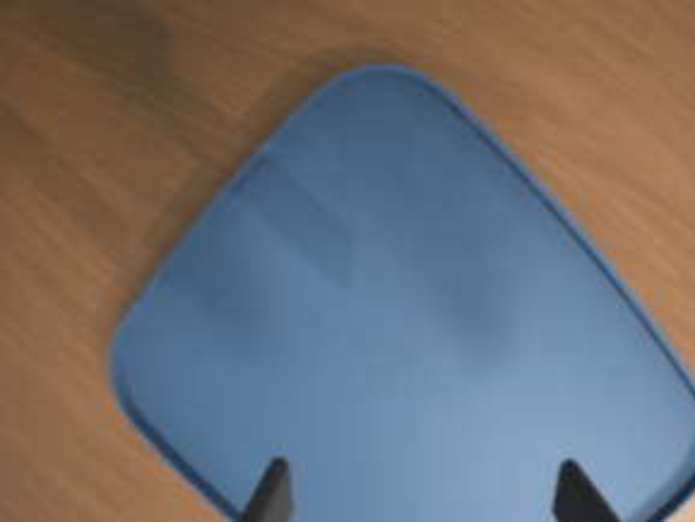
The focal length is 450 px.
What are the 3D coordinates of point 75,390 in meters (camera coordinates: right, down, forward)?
(-0.160, 0.068, 0.218)

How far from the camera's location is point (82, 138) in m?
0.213

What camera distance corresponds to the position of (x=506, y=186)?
0.582ft

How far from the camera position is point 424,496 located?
0.609 ft

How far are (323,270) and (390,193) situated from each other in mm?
43

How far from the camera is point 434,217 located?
18.2 cm

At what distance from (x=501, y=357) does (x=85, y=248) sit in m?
0.216

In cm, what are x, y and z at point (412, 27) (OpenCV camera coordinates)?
(2.6, -10.8, 18.5)

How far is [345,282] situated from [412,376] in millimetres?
50

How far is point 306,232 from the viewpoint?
19.1 cm

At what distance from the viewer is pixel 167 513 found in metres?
0.212

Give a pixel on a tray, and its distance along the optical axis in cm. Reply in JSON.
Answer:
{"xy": [410, 366], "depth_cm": 18.5}

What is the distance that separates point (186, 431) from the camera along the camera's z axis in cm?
20.3

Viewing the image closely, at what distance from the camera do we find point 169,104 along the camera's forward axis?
0.204m
